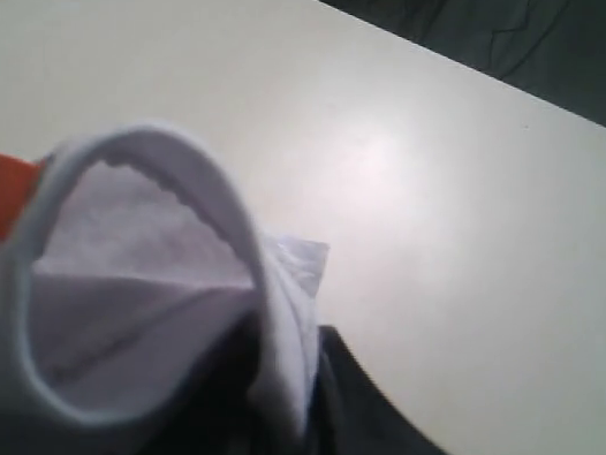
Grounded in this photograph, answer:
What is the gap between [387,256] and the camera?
0.372m

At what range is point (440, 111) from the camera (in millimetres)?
518

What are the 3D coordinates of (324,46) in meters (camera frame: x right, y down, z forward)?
(0.020, -0.171, 0.535)

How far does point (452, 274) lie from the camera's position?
378 millimetres

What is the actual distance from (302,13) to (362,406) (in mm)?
539

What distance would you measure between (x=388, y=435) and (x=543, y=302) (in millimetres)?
343

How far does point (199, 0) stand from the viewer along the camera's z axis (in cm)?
52.5

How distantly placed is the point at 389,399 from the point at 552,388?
0.106m

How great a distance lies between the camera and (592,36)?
1.508 meters

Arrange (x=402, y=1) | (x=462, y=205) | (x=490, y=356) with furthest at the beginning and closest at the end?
(x=402, y=1) > (x=462, y=205) > (x=490, y=356)

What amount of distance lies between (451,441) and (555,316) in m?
0.134

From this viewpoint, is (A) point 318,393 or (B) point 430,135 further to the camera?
(B) point 430,135

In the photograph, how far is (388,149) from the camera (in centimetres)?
45.4

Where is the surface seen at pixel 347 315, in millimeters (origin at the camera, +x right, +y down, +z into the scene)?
(25, 50, 329)

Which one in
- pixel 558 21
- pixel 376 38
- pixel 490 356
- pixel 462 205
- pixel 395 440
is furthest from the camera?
pixel 558 21

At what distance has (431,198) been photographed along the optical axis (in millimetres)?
427

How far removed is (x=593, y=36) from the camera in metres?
1.508

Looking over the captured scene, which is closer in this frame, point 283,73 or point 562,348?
point 562,348

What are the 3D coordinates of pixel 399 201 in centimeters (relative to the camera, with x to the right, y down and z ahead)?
(7.0, -1.9, 41.3)

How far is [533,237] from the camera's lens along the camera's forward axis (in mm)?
431

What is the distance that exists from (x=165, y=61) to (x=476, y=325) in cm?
30.1

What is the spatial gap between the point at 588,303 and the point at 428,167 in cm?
14.7

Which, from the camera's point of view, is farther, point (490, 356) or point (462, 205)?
point (462, 205)
